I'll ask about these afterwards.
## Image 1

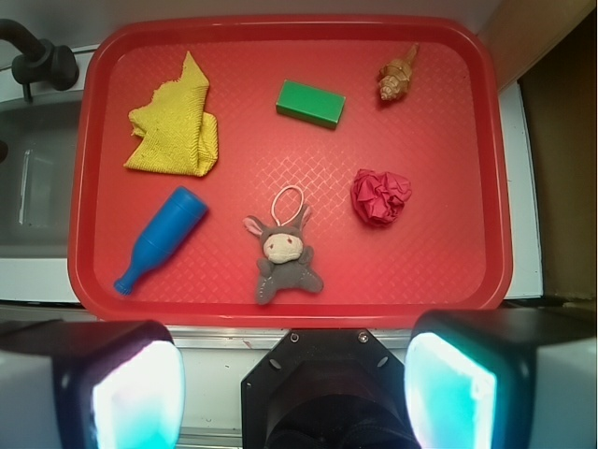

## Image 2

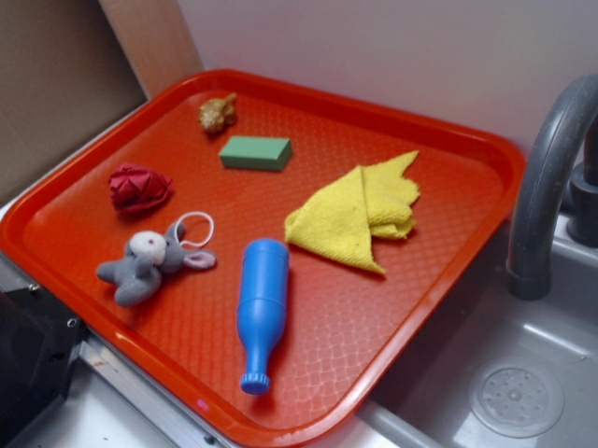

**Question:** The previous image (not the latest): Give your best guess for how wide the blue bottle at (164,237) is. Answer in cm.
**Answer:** 3.4 cm

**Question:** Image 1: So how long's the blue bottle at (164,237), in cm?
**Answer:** 12.2 cm

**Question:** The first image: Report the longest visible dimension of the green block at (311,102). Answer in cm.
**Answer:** 6.7 cm

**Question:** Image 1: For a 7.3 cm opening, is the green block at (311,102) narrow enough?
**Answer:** Yes

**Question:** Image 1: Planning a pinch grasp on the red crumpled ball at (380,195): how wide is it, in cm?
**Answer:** 5.2 cm

